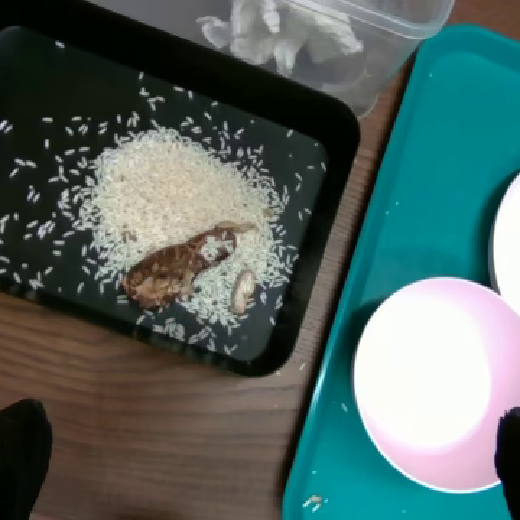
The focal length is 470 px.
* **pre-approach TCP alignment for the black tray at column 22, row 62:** Left 17 centimetres, up 5 centimetres.
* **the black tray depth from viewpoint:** 32 centimetres.
